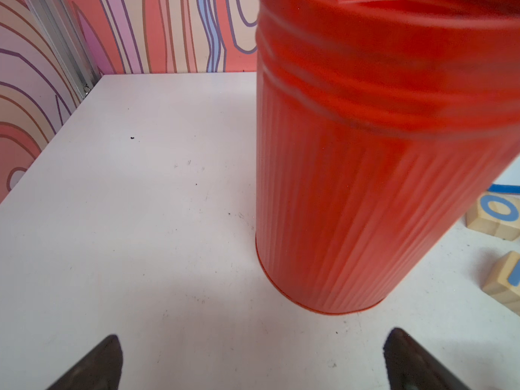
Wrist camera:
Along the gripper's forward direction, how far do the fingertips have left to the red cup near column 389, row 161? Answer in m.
0.005 m
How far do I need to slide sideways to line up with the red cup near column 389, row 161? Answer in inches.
1.6 in right
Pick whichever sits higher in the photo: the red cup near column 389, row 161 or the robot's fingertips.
the red cup near column 389, row 161
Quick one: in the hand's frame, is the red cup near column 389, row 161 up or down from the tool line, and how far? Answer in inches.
2.6 in up
